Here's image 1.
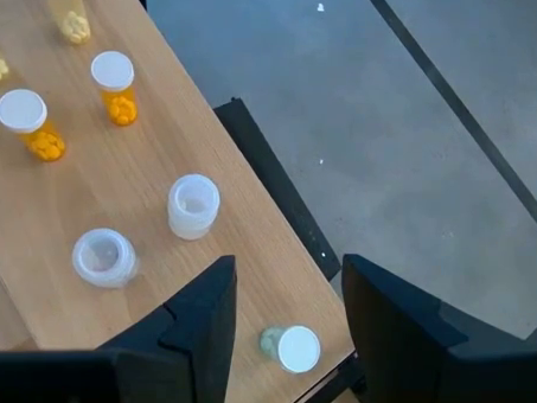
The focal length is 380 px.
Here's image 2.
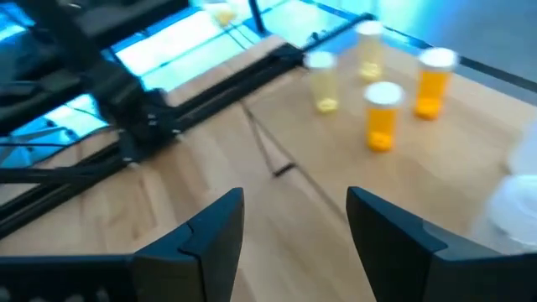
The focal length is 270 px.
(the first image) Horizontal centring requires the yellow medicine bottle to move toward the right.
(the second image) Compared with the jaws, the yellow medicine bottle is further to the right in the image.
